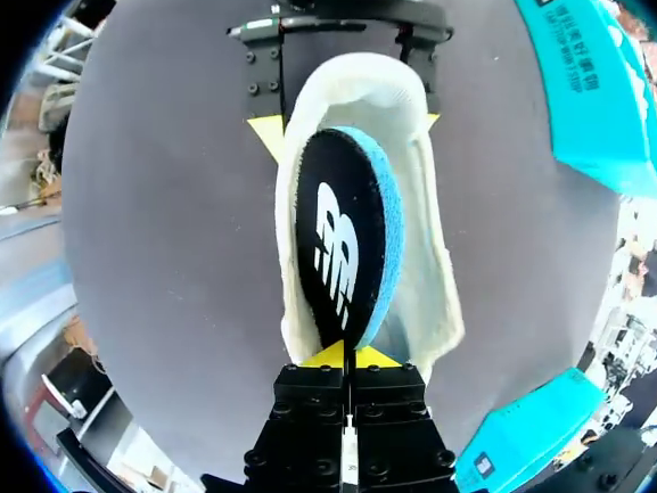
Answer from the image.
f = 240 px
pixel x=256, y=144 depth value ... 17.3 centimeters.
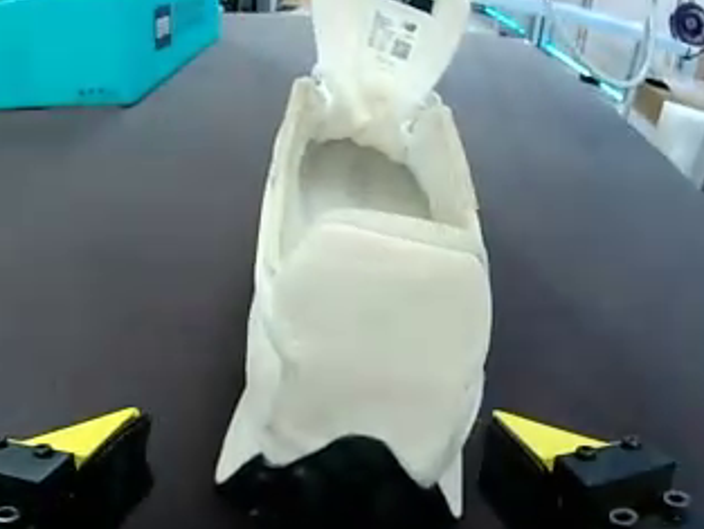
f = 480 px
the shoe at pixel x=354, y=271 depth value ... 10.6 centimeters.
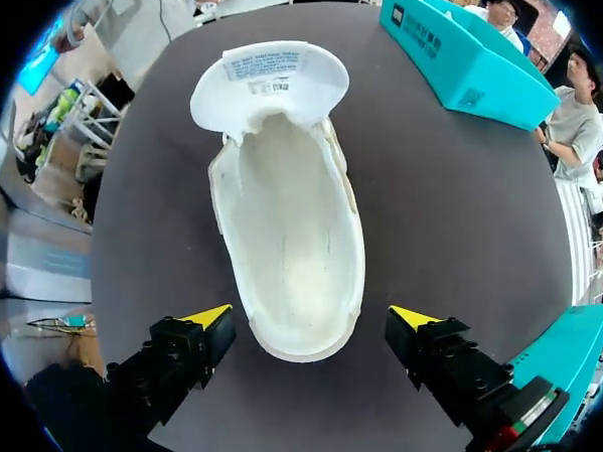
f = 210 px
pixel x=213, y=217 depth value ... 23.0 centimeters.
